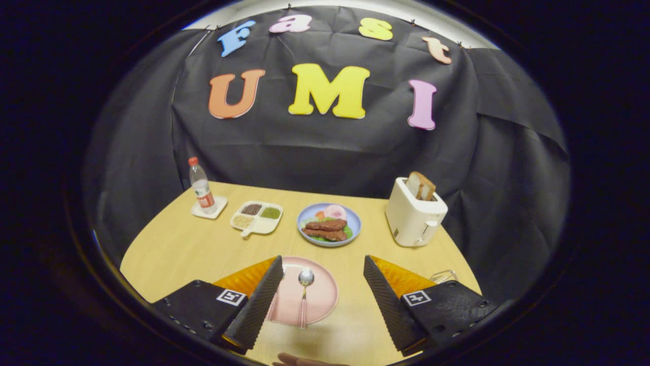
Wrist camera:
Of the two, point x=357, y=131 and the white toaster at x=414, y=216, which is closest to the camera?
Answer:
white toaster at x=414, y=216
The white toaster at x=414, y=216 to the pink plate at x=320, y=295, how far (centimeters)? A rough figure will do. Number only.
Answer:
33
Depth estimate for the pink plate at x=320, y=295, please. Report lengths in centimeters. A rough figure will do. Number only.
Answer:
28
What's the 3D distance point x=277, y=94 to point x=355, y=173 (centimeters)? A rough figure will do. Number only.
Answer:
57
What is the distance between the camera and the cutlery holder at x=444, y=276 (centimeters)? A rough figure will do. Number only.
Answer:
31
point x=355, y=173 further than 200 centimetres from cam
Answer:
No
